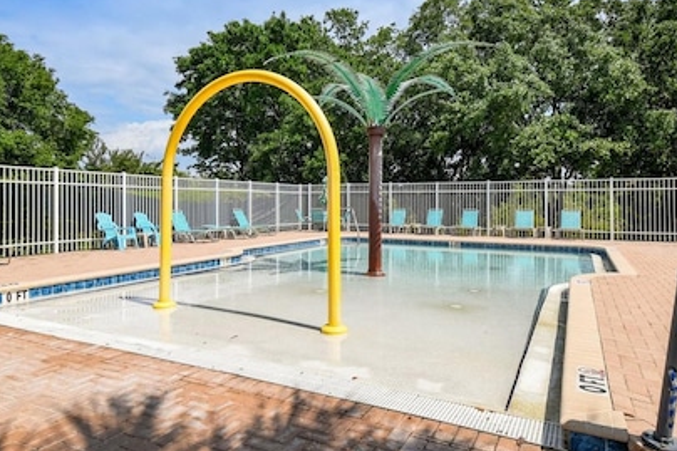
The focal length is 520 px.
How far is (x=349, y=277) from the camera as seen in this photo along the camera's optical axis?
406 inches

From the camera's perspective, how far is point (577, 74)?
828 inches

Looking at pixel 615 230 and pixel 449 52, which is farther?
pixel 449 52

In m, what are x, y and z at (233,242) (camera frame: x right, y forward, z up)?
(-3.34, 16.37, -0.51)

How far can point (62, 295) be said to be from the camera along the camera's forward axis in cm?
784

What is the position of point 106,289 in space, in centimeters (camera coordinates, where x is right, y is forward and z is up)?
(-387, 856, -105)

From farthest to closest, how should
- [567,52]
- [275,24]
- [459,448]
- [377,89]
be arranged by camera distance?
[275,24], [567,52], [377,89], [459,448]

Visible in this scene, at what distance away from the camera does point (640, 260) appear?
38.9 ft

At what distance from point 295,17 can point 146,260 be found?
22.7 metres

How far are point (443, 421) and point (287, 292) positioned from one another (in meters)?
5.54

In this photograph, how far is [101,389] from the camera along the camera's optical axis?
3.70 meters

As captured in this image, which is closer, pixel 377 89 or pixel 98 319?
pixel 98 319

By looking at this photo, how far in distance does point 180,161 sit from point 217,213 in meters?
18.6

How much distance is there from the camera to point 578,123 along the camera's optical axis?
20855 mm

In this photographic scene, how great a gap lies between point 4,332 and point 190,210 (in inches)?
484

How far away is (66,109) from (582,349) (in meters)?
26.3

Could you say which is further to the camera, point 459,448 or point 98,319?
point 98,319

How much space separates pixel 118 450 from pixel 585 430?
2.51m

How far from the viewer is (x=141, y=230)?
14.6m

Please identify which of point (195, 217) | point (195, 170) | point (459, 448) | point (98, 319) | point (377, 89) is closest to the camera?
point (459, 448)

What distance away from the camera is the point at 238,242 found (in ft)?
53.4

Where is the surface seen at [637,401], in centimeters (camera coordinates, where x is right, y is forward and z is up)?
(187, 340, -110)

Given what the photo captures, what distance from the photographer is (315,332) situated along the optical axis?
5.82 metres
